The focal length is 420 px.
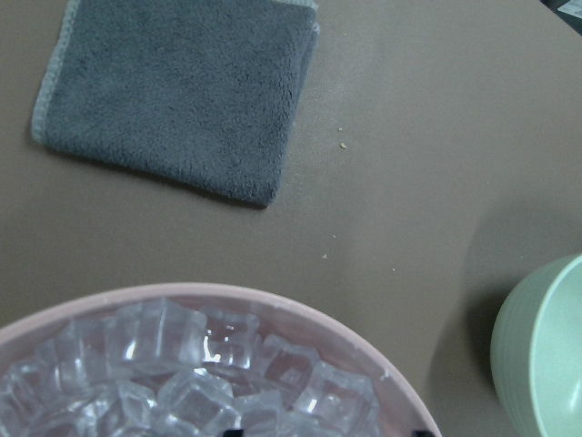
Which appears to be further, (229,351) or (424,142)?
(424,142)

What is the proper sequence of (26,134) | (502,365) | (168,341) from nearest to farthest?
1. (168,341)
2. (26,134)
3. (502,365)

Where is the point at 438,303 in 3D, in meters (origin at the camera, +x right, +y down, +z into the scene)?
(0.094, 0.055, 0.269)

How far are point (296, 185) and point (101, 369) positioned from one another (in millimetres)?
140

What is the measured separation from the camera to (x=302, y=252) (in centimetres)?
24.3

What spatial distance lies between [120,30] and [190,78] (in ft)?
0.134

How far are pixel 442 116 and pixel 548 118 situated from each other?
99mm

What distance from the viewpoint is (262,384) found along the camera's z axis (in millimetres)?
173

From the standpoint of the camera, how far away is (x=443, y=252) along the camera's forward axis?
27.5 centimetres

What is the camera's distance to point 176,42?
22.2 cm

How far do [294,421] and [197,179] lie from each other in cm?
12.3

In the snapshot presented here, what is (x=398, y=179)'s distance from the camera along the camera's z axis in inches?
10.60

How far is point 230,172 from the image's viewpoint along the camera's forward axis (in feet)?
0.726

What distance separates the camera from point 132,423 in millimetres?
158

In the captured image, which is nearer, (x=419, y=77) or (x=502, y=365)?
(x=502, y=365)

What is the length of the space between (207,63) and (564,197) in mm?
274

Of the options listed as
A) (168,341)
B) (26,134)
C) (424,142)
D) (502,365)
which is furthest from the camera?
(424,142)

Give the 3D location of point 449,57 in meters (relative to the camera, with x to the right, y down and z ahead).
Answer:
(0.110, -0.111, 0.293)

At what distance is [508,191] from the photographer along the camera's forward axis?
0.978 ft

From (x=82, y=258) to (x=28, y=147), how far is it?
59mm

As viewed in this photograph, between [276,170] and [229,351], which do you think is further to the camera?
[276,170]

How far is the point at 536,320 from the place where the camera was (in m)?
0.218

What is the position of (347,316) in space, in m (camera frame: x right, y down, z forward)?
(0.033, 0.058, 0.248)
